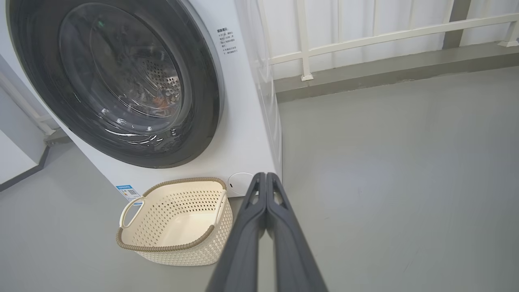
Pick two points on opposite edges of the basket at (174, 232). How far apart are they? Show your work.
Physical size: about 24.4 cm
Opposite edges: (174, 180), (174, 265)
Apparent size = 265 - 180 = 85 px
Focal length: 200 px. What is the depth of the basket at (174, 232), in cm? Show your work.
Depth = focal length * physical size / apparent size = 200 * 24.4 / 85 = 57.4 cm
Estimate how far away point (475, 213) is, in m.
0.455
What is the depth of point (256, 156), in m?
0.550
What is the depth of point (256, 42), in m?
0.504
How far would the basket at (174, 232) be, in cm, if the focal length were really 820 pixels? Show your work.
Depth = focal length * physical size / apparent size = 820 * 24.4 / 85 = 235.4 cm
